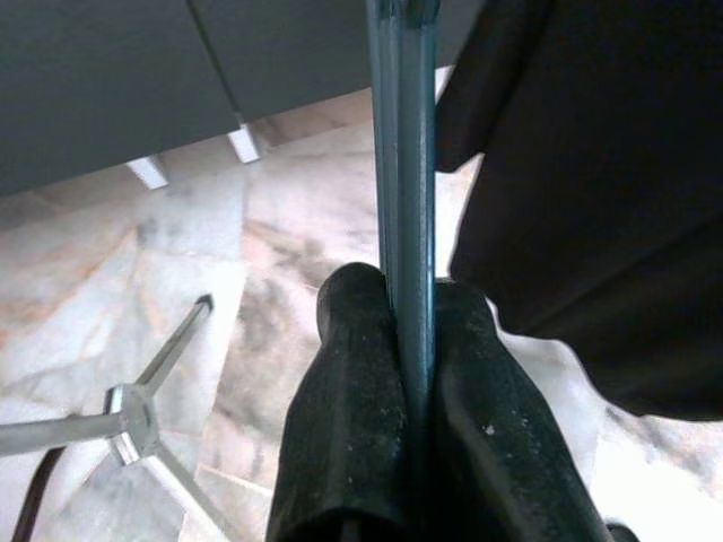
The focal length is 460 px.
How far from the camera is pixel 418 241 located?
0.069 metres

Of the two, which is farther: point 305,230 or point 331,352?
point 305,230

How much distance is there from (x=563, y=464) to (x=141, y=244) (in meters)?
0.953

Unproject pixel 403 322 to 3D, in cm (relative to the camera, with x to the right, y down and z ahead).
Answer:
(0.6, 0.8, 6.8)

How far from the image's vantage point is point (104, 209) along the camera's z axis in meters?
0.917

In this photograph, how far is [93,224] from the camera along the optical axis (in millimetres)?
908

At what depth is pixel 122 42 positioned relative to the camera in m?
0.514

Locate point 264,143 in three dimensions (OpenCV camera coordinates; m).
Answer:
(-0.205, -0.265, 0.952)

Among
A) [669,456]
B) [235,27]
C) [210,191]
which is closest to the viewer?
[235,27]

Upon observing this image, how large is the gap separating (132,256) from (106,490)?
1.347 feet

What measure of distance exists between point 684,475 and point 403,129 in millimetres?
882

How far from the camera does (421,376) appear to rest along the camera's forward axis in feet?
0.219

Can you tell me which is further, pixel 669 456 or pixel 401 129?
pixel 669 456

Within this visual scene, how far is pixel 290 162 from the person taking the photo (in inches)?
36.81

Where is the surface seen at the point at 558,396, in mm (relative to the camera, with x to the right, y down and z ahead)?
(326, 210, 761)

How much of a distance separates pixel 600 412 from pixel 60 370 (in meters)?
0.937

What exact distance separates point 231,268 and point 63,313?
0.320 m

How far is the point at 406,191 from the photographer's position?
0.069 metres

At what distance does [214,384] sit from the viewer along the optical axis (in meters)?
0.795

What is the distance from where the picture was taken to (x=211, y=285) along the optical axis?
0.857 metres

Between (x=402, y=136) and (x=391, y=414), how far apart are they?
4.1cm

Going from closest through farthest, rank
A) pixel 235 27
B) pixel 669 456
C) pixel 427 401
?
pixel 427 401 < pixel 235 27 < pixel 669 456

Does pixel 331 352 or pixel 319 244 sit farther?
pixel 319 244
